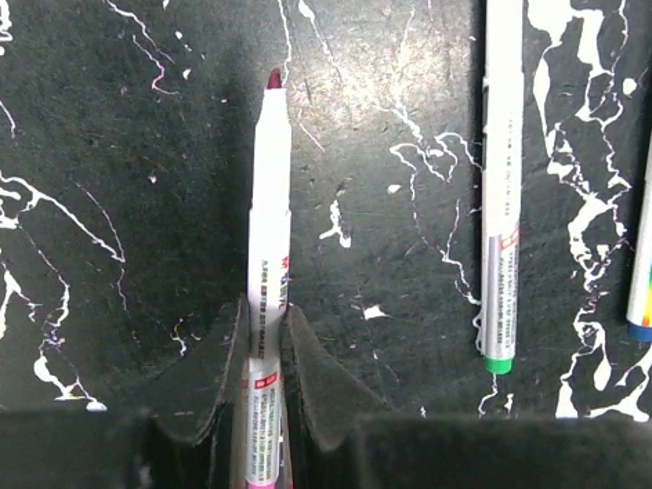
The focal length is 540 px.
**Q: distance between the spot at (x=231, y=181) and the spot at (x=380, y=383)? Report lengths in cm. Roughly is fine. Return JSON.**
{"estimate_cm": 9}

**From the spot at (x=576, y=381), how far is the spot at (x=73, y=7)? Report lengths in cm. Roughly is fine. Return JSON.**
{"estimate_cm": 21}

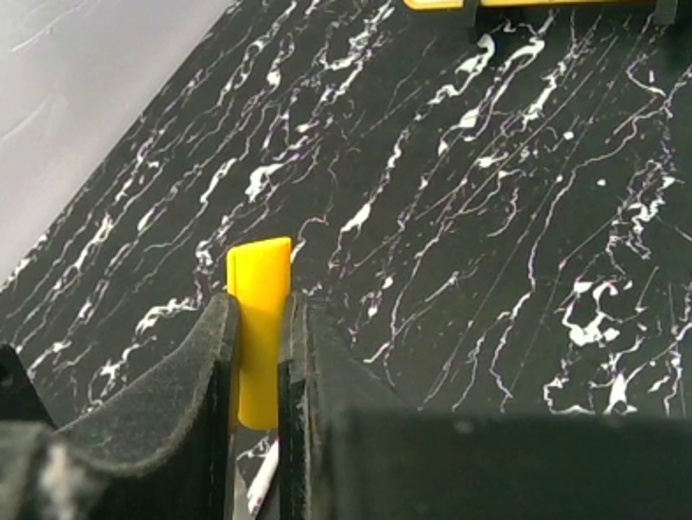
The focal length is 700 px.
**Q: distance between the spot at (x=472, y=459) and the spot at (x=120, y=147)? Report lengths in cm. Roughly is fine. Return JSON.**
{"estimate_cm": 78}

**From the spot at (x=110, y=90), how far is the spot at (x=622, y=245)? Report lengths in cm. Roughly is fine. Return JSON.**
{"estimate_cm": 60}

